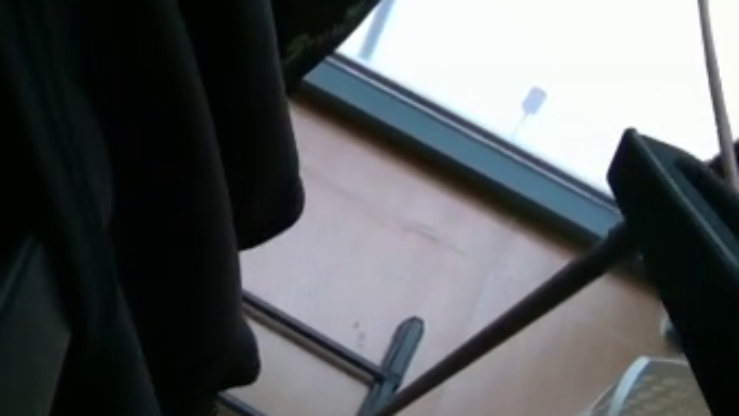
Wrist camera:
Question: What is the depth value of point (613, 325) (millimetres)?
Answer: Around 1298 mm.

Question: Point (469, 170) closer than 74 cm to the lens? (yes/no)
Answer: No

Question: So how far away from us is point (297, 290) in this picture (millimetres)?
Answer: It's about 1166 mm away.

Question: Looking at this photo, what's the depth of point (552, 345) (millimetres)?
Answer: Around 1252 mm.

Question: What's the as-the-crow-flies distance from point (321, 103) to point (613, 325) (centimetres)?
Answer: I'd say 65.4 cm.

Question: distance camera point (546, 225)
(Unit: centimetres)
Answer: Looks like 133.3 cm.

